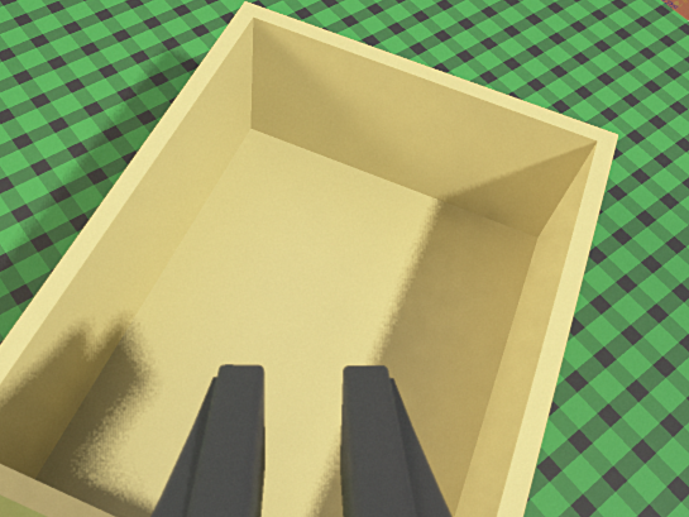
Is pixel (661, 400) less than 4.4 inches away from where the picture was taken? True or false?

False.

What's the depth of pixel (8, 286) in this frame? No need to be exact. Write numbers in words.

Eight inches.

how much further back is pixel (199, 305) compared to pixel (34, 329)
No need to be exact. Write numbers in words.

Two inches.

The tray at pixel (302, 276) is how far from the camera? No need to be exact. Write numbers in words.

Nine inches.

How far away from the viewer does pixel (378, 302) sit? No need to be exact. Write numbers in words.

Nine inches.

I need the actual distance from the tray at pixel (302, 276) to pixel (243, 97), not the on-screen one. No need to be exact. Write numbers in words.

Two inches.

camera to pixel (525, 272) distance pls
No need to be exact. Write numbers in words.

Nine inches.

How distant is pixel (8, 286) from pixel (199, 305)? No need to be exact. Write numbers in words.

Two inches.

